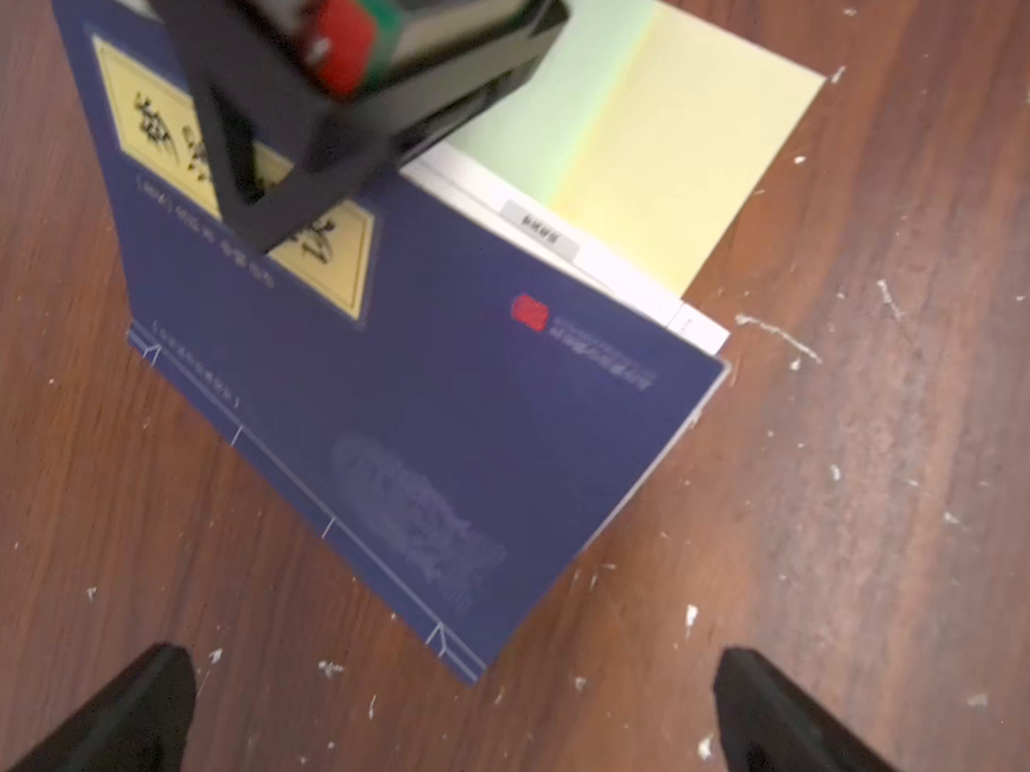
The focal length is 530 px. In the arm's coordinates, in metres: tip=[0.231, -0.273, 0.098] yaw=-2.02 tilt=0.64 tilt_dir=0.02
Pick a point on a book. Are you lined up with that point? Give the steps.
Book: pixel (446, 396)
Where the gripper would land if lowered straight down: (510, 560)
Error right in the picture ≈ -0.010 m
Error up in the picture ≈ 0.039 m
Picture right, in the arm's axes = (cos(yaw), sin(yaw)) = (cos(-2.02), sin(-2.02)) = (-0.434, -0.901)
Picture up, in the arm's axes = (-sin(yaw), cos(yaw)) = (0.901, -0.434)
Move = error right · picture right + error up · picture up = -0.010 · (-0.434, -0.901) + 0.039 · (0.901, -0.434) = (0.039, -0.008) m
Goal = tip + move = (0.231, -0.273) + (0.039, -0.008) = (0.270, -0.281) m
Distance to move = √(0.039² + (-0.008)²) = 0.040 m
Lined up (within 0.02 m)? 0.040 ≥ 0.02, so no
